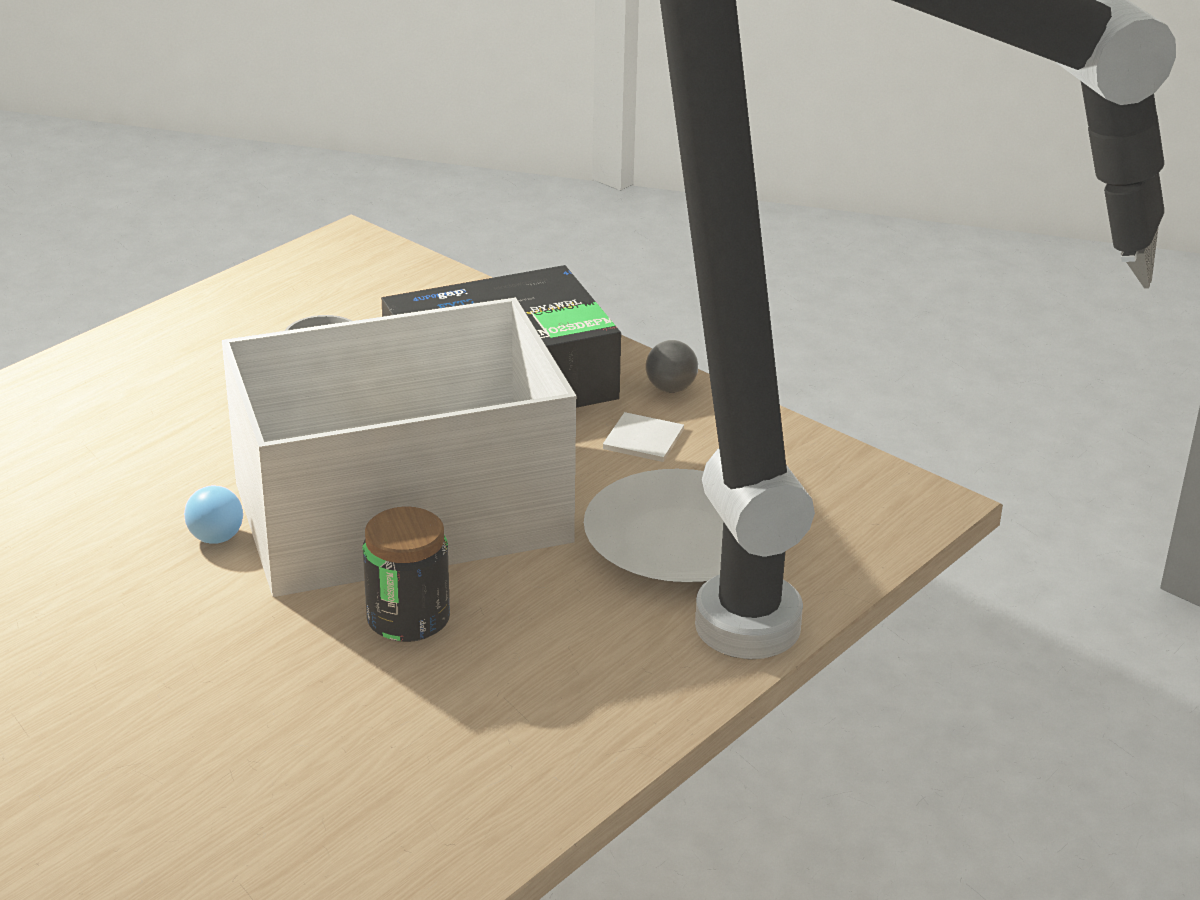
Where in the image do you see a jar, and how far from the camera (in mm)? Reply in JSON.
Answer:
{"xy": [406, 574], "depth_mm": 1760}

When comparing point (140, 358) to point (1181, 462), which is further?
point (1181, 462)

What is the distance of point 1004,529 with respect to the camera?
11.117 ft

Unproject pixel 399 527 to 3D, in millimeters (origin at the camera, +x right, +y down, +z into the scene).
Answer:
(-181, 70, 1779)

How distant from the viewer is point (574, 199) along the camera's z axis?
443.7 cm

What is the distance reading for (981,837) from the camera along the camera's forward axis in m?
2.761

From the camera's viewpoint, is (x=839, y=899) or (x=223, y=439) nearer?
(x=223, y=439)

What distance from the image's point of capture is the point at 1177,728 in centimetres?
296.2

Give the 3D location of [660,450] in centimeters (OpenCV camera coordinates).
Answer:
(6.4, 0.1, 207.5)

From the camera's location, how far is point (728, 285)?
5.218 feet

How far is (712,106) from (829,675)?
169.3 centimetres

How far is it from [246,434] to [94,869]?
0.457m

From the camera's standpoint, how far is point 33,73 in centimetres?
471.6

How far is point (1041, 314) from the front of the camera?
4.029 m

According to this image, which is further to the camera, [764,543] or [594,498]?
[594,498]

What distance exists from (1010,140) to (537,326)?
2.368 m

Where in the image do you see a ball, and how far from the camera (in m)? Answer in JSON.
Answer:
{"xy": [213, 514], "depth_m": 1.897}

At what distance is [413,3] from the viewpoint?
4.389m

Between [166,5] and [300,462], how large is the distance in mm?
3021
